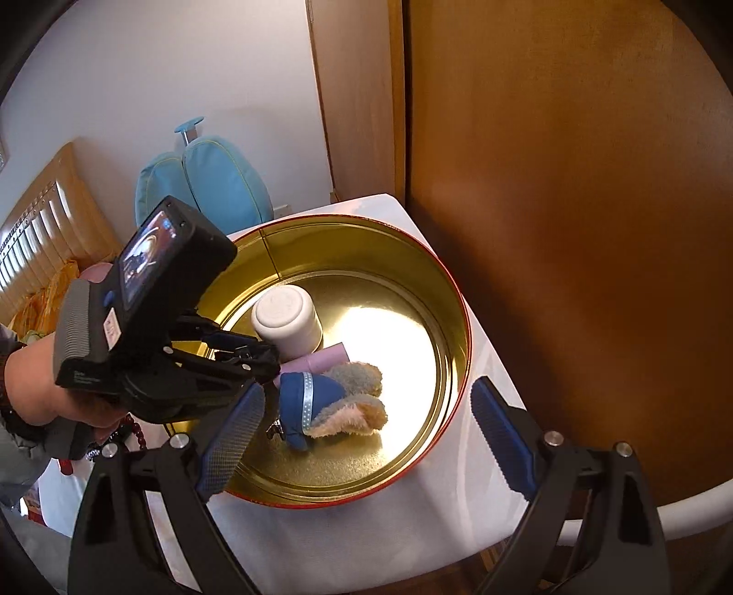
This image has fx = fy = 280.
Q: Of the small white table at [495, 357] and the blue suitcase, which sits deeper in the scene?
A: Between the small white table and the blue suitcase, the greater distance from the camera belongs to the blue suitcase.
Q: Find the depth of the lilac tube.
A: Along the camera's viewing axis, the lilac tube is 0.244 m out.
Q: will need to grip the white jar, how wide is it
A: The estimated width of the white jar is 0.055 m.
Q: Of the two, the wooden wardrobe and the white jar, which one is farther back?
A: For the wooden wardrobe versus the white jar, the deeper object is the white jar.
